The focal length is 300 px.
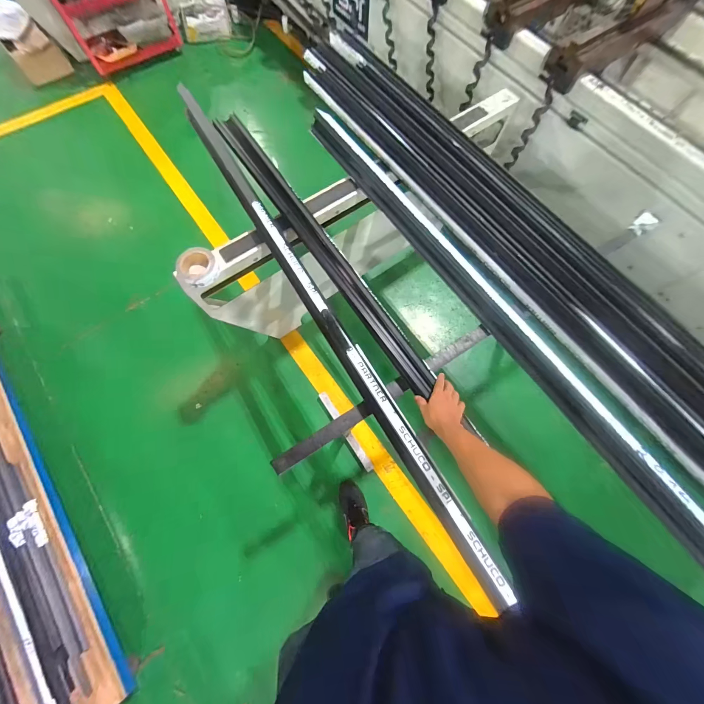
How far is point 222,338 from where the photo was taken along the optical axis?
164.3 centimetres

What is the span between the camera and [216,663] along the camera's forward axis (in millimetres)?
1276

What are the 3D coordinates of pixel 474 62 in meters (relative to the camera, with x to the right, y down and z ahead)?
(0.624, -1.475, 1.511)

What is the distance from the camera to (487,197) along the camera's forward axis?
100.4cm

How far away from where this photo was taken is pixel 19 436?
139.5cm

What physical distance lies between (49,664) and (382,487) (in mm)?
1426

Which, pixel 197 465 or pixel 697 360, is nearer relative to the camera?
pixel 697 360

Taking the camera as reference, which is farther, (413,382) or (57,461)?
(57,461)

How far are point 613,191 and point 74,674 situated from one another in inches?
114.15

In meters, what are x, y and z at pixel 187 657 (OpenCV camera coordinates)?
(-0.720, 1.331, 1.293)

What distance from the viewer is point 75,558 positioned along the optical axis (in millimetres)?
1275

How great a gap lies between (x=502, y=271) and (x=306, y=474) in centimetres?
123.9

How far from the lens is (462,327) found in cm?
175.3

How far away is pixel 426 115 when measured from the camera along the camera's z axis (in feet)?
3.781

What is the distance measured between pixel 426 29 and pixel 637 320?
5.903ft

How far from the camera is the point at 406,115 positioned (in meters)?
1.156

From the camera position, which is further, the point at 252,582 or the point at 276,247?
the point at 252,582

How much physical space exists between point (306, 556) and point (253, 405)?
0.765 m

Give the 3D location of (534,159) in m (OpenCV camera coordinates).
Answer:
(0.931, -0.979, 1.510)

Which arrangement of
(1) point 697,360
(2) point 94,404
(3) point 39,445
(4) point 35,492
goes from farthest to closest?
(2) point 94,404
(3) point 39,445
(4) point 35,492
(1) point 697,360

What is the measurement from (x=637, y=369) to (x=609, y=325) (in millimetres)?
135

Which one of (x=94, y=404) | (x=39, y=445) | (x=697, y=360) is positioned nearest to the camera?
(x=697, y=360)

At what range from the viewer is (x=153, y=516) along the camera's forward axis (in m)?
1.474
